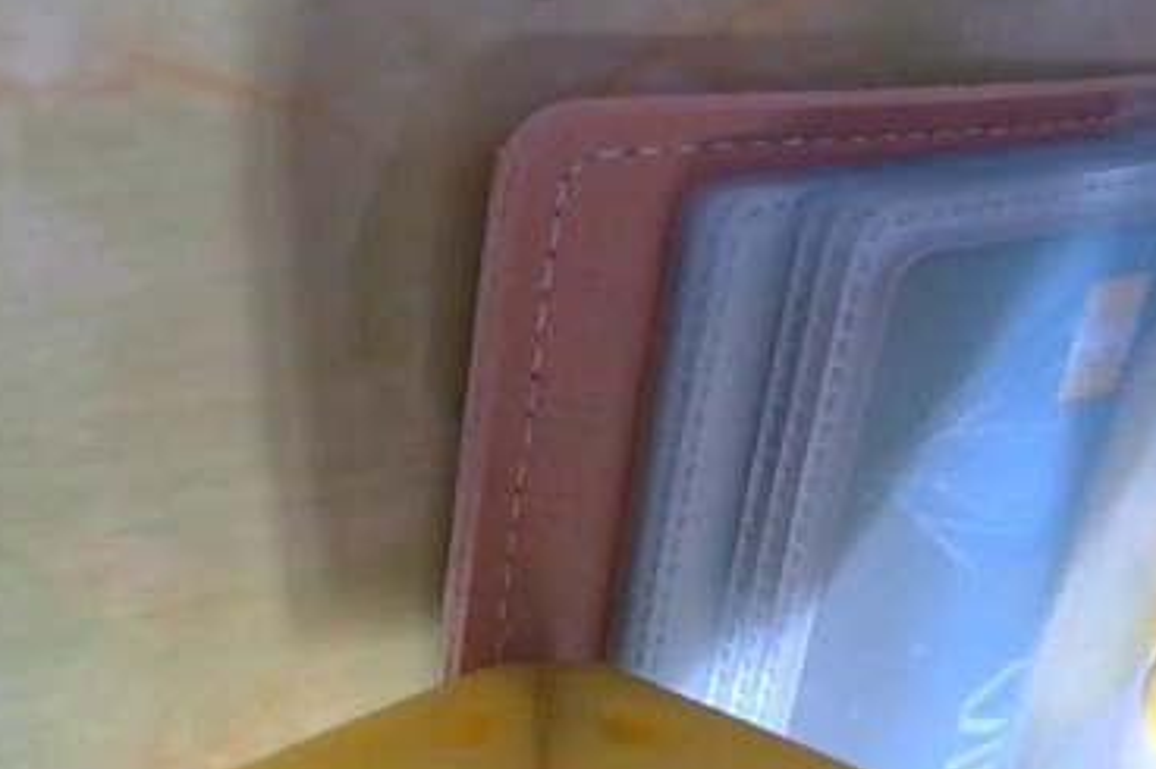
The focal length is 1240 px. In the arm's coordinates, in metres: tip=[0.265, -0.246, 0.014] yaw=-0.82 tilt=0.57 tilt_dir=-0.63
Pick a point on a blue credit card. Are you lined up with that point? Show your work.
Blue credit card: at (940, 488)
Spot straight below the gripper: (545, 651)
Gap right in the image ~ 0.029 m
Gap up in the image ~ 0.011 m
Image right, in the arm's axes = (cos(yaw), sin(yaw)) = (cos(-0.82), sin(-0.82)) = (0.682, -0.731)
Image up, in the arm's axes = (-sin(yaw), cos(yaw)) = (0.731, 0.682)
Move = gap right * image right + gap up * image up = 0.029 * (0.682, -0.731) + 0.011 * (0.731, 0.682) = (0.028, -0.014) m
Target = tip + move = (0.265, -0.246) + (0.028, -0.014) = (0.293, -0.260) m
Length of the move = sqrt(0.028**2 + (-0.014)**2) = 0.031 m
Lined up (within 0.02 m)? 0.031 >= 0.02, so no
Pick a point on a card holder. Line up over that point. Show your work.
Card holder: at (538, 362)
Spot straight below the gripper: (545, 651)
Gap right in the image ~ -0.003 m
Gap up in the image ~ 0.027 m
Image right, in the arm's axes = (cos(yaw), sin(yaw)) = (cos(-0.82), sin(-0.82)) = (0.682, -0.731)
Image up, in the arm's axes = (-sin(yaw), cos(yaw)) = (0.731, 0.682)
Move = gap right * image right + gap up * image up = -0.003 * (0.682, -0.731) + 0.027 * (0.731, 0.682) = (0.018, 0.021) m
Target = tip + move = (0.265, -0.246) + (0.018, 0.021) = (0.283, -0.225) m
Length of the move = sqrt(0.018**2 + 0.021**2) = 0.028 m
Already lined up (within 0.02 m)? 0.028 >= 0.02, so no
